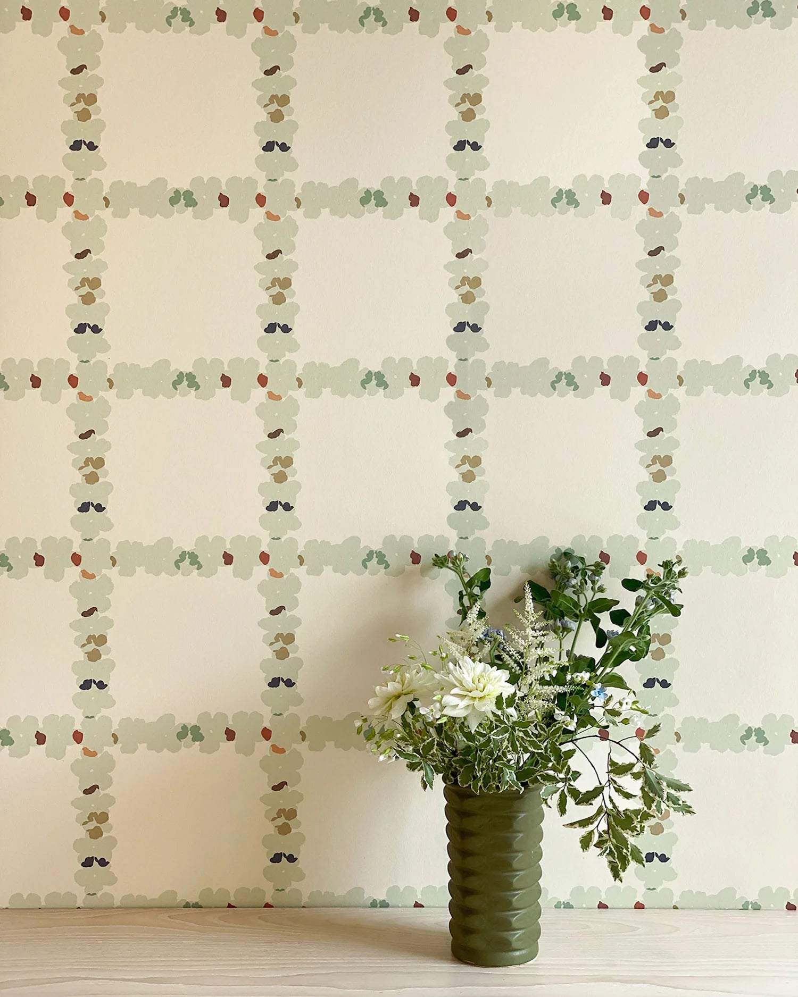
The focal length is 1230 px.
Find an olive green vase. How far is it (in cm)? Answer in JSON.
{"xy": [494, 876], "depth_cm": 144.4}
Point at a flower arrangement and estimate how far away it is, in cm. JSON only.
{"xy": [538, 702], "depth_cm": 141.6}
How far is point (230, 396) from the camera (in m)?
1.62
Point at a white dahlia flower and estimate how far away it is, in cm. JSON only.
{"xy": [402, 691], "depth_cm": 145.7}
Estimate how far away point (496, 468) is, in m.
1.62
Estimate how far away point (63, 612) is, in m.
1.62
